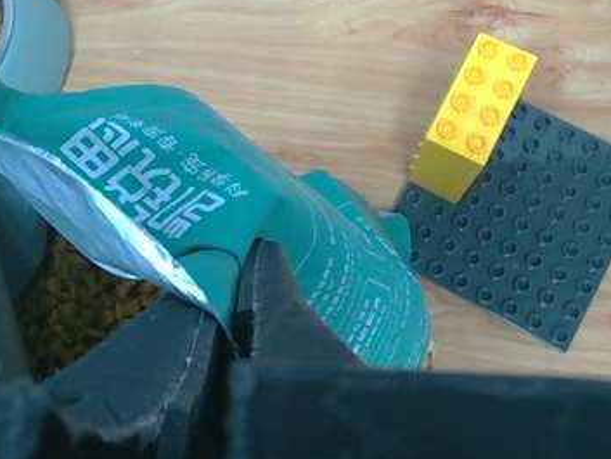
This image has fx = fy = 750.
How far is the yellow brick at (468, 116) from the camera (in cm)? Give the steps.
Physical span ≈ 3.3 cm
Endpoints: (441, 103), (501, 133)
Span in the image = √((501 - 441)² + (133 - 103)²) = 67 px
Depth = focal length × physical span / span in the image = 750 × 3.3 / 67 = 36.9 cm
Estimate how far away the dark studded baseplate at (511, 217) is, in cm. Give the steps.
Physical span ≈ 12.6 cm
Endpoints: (471, 300), (560, 120)
Span in the image = √((560 - 471)² + (300 - 120)²) = 201 px
Depth = focal length × physical span / span in the image = 750 × 12.6 / 201 = 47.0 cm
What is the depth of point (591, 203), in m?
0.450
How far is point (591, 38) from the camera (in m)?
0.481
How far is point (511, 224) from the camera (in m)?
0.454
